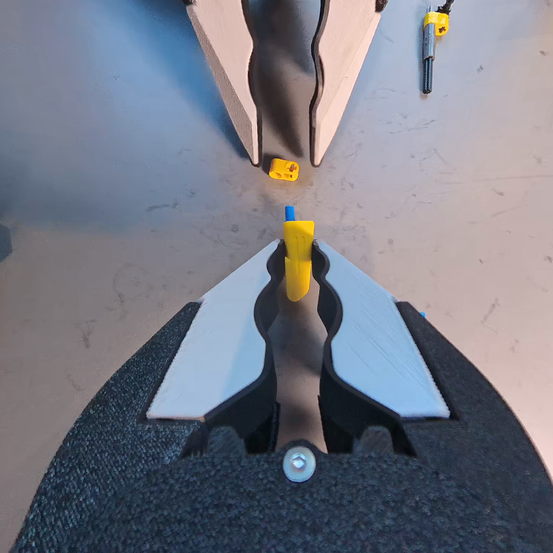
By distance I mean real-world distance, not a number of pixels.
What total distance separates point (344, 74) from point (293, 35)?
85mm

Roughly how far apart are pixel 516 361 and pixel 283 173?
0.525 ft

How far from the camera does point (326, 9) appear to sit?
0.11 m

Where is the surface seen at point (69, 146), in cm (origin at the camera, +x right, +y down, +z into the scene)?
(-10.5, -6.8, 16.3)

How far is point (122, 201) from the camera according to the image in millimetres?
158

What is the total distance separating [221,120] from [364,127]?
0.270ft

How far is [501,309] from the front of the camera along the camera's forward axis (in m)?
0.15

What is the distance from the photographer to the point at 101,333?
14.8 centimetres

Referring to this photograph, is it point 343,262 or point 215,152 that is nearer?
point 343,262

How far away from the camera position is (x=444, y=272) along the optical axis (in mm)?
156

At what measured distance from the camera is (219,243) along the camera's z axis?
0.16 meters

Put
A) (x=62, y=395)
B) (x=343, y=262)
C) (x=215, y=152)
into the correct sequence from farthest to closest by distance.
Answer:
(x=215, y=152), (x=62, y=395), (x=343, y=262)

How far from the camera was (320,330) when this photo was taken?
15.0 cm

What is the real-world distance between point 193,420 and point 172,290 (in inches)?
3.76

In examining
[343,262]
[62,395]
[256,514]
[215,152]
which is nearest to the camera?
[256,514]

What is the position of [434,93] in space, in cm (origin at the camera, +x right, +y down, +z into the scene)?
(9.9, -11.5, 17.4)

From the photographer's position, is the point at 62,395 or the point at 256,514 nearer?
the point at 256,514

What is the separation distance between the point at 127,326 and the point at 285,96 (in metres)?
0.15

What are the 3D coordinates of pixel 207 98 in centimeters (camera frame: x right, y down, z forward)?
(-3.7, -10.1, 16.9)

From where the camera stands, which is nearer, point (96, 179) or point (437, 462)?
point (437, 462)

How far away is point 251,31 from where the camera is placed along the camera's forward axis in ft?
0.39

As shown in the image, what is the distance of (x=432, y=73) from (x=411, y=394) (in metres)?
0.20

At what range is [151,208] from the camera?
158 millimetres
